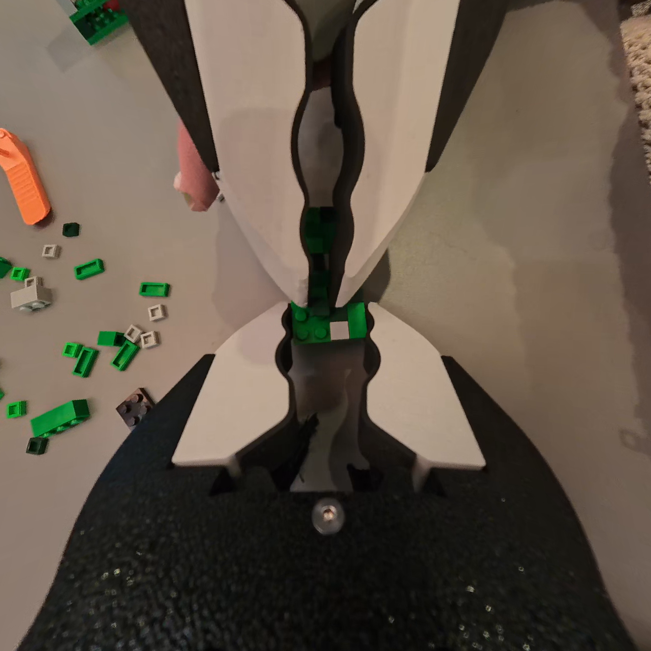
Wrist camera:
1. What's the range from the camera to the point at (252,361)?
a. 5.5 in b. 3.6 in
b. 3.6 in
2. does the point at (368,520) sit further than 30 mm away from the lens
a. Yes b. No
a. Yes
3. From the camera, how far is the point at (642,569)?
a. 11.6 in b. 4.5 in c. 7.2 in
b. 4.5 in
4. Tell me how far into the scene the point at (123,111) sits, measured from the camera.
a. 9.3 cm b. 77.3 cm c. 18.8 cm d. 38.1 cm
c. 18.8 cm
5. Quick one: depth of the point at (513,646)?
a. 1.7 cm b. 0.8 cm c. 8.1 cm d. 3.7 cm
d. 3.7 cm
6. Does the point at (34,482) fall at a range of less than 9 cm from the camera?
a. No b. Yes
a. No
